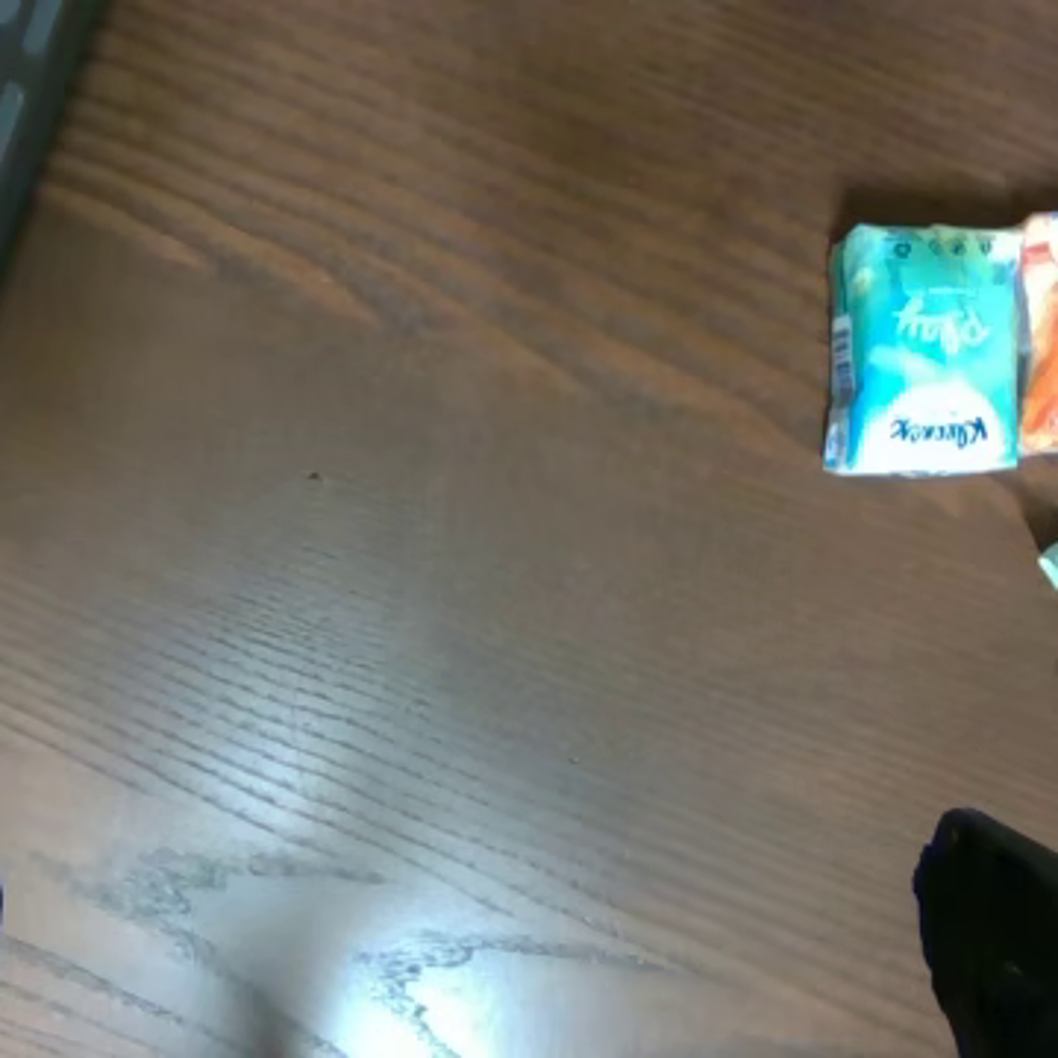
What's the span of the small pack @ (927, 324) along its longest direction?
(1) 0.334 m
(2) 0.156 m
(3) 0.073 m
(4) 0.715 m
3
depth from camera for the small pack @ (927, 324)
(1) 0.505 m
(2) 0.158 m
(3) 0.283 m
3
